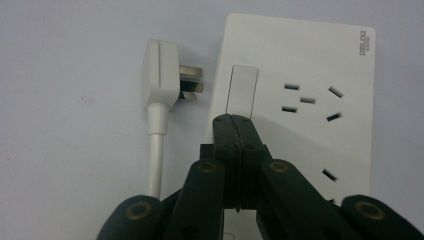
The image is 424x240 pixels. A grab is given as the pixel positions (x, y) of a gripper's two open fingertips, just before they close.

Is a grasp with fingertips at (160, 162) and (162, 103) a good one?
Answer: No

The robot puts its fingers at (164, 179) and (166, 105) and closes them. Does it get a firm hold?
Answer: No

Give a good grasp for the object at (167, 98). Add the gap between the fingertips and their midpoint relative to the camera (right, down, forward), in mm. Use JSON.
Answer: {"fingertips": [[132, 118], [203, 123]], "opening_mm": 45, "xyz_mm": [-27, 1, 134]}

